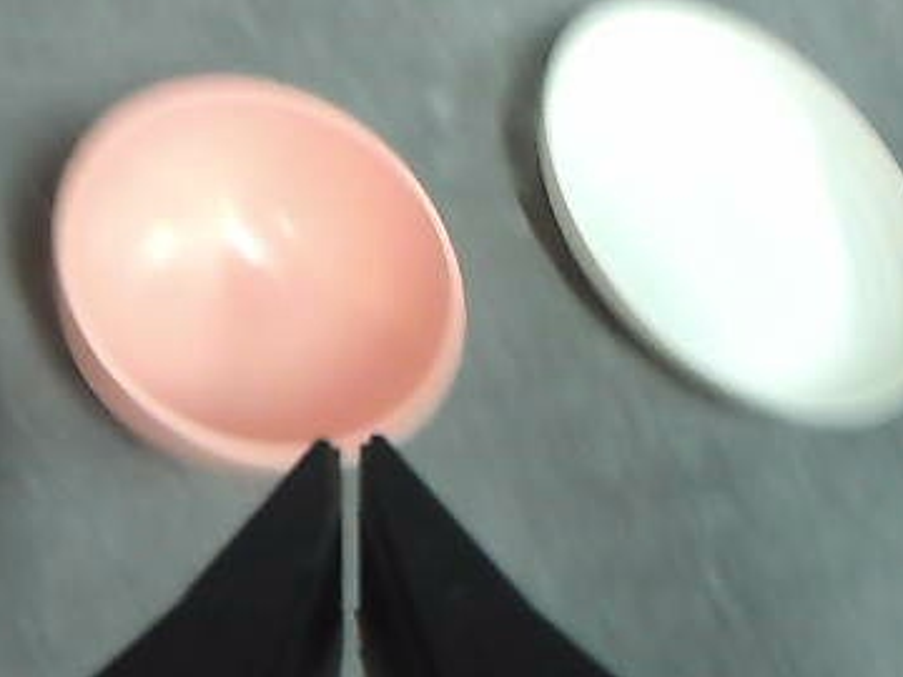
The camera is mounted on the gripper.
Input: To turn away from the white plate at <731, 204>, should the wrist camera pan right or left?
Output: Left.
Input: If the image is split into two equal columns numbered 0 and 1 from the left, which holds the bowl at <259, 274>, column 0 or column 1?
Output: Column 0.
